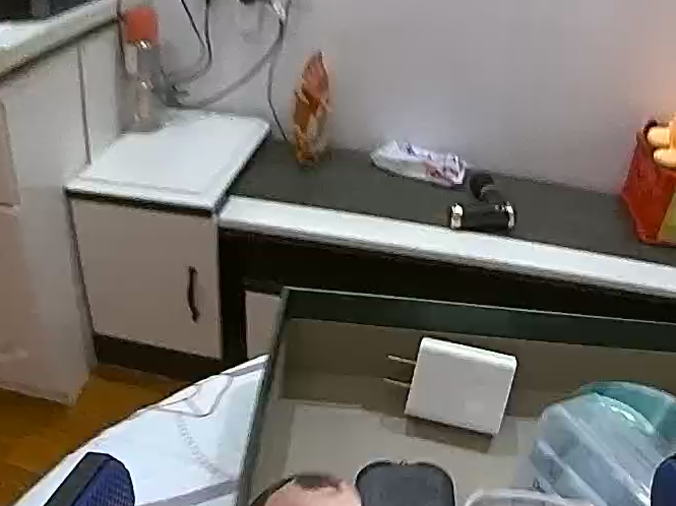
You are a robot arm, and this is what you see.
Query: What width must the gripper clear to close on the white charger?
[A] 5.1 cm
[B] 8.7 cm
Result: A
